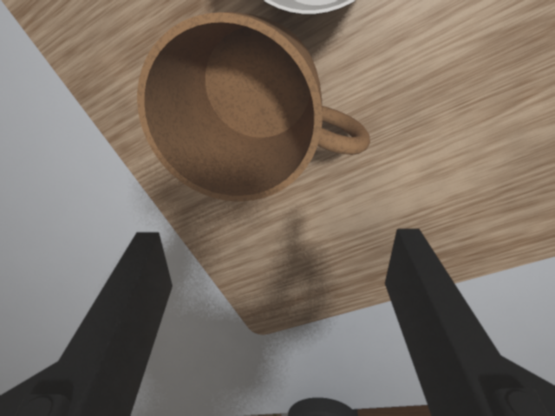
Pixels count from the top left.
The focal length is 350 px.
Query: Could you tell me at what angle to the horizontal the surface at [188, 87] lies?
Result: About 85°.
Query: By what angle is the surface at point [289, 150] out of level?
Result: About 86°.
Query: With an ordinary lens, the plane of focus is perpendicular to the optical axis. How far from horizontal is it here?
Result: About 31°.
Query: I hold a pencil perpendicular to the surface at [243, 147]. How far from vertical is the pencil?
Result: About 84°.
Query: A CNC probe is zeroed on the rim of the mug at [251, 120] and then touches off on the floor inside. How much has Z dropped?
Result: About 8.7 cm.
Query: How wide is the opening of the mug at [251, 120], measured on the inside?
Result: About 8.8 cm.
